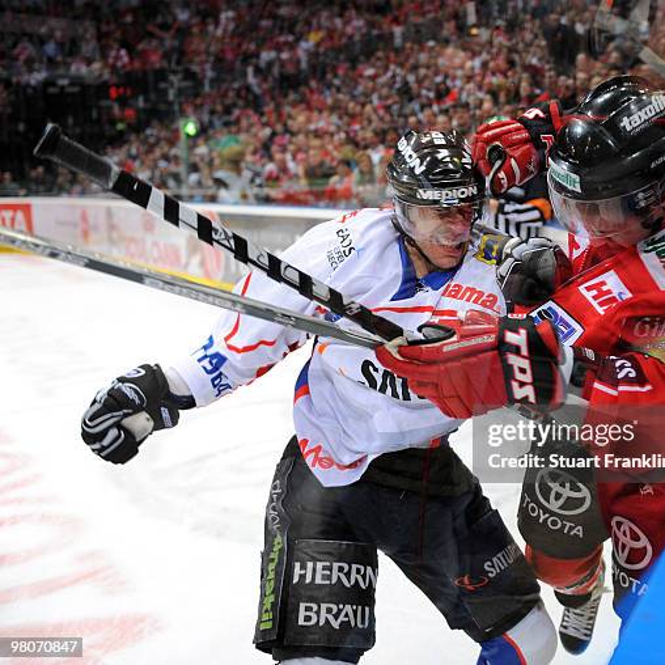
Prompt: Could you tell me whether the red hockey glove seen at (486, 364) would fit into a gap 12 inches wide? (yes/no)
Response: yes

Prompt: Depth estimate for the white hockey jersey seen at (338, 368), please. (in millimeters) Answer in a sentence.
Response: From the lens, the white hockey jersey seen at (338, 368) is about 2751 millimeters away.

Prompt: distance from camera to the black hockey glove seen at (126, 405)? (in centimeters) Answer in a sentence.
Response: The black hockey glove seen at (126, 405) lies at roughly 249.9 centimeters from the camera.

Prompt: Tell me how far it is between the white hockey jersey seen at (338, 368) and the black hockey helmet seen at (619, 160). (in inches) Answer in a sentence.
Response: A string stretched from the white hockey jersey seen at (338, 368) to the black hockey helmet seen at (619, 160) would measure 30.6 inches.

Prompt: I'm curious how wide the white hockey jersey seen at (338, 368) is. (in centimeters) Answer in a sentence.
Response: The estimated width of the white hockey jersey seen at (338, 368) is 65.8 centimeters.

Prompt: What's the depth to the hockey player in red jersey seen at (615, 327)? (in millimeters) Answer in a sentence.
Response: Measured from the camera, the hockey player in red jersey seen at (615, 327) is 2293 millimeters away.

